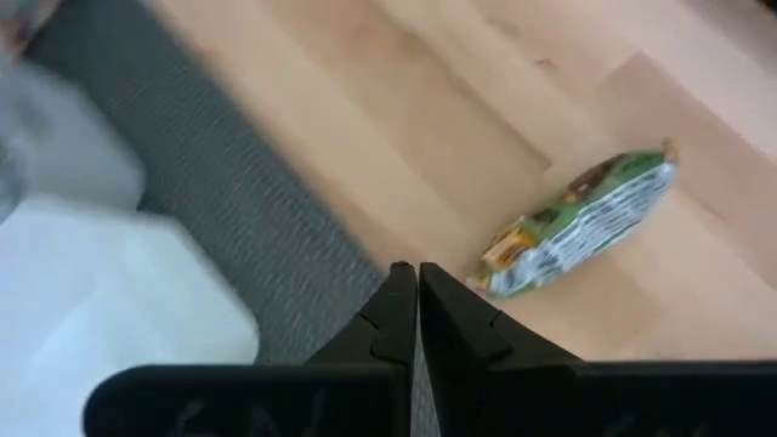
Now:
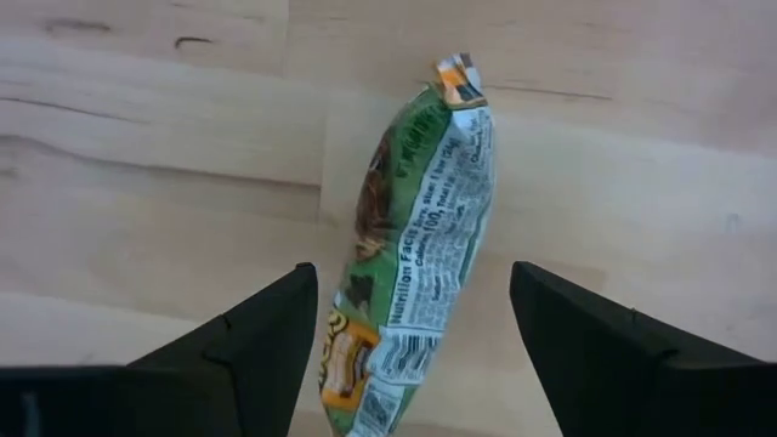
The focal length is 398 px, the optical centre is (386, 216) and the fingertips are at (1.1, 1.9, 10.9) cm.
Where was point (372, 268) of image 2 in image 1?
[562, 209]
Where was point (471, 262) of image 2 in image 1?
[604, 248]
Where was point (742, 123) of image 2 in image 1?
out of view
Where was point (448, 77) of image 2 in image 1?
[670, 149]
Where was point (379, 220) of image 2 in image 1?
[584, 189]
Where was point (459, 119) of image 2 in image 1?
[664, 166]
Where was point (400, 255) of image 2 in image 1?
[579, 213]
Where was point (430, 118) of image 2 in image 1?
[652, 158]
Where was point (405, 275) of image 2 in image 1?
[575, 225]
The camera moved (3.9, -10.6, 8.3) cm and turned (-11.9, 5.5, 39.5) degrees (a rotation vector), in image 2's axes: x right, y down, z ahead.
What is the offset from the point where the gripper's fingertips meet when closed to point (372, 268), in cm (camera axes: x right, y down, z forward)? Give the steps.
Match in image 1: (562, 209)
Lens distortion: small
Corrected for the turn = (562, 209) rotated by (11.9, -5.5, -39.5) degrees = (456, 31)
Shift in y = 31 - 268 = -237 px
Pixels from centre = 31 - 216 = -185 px
Depth = (focal length × move down - pixels from centre × move ahead) / shift = (398 × (-10.6) - (-185) × 8.3) / (-237) = (-4218.8 - (-1535.5)) / (-237) = -2683.3 / (-237) = 11.3 cm
Right of the camera = (x - centre x) × depth / focal length = (372 - 386) × 11.3 / 398 = -0.4 cm
Down from the camera = (y - centre y) × depth / focal length = (268 - 216) × 11.3 / 398 = 1.5 cm
Offset = (right, down, depth) - fingertips = (-0.4, 1.5, 11.3) - (1.1, 1.9, 10.9) = (-1.5, -0.4, 0.4) cm
Is that point where the fingertips would close? yes
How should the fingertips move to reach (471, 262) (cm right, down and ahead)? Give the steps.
Match in image 1: (604, 248)
Lens distortion: small
Corrected for the turn = (604, 248) rotated by (11.9, -5.5, -39.5) degrees = (511, 38)
Shift in y = 38 - 262 = -224 px
Pixels from centre = 38 - 216 = -178 px
Depth = (focal length × move down - pixels from centre × move ahead) / shift = (398 × (-10.6) - (-178) × 8.3) / (-224) = (-4218.8 - (-1477.4)) / (-224) = -2741.4 / (-224) = 12.2 cm
Right of the camera = (x - centre x) × depth / focal length = (471 - 386) × 12.2 / 398 = 2.6 cm
Down from the camera = (y - centre y) × depth / focal length = (262 - 216) × 12.2 / 398 = 1.4 cm
Offset = (right, down, depth) - fingertips = (2.6, 1.4, 12.2) - (1.1, 1.9, 10.9) = (1.5, -0.5, 1.3) cm
Is that point where the fingertips would close? maybe
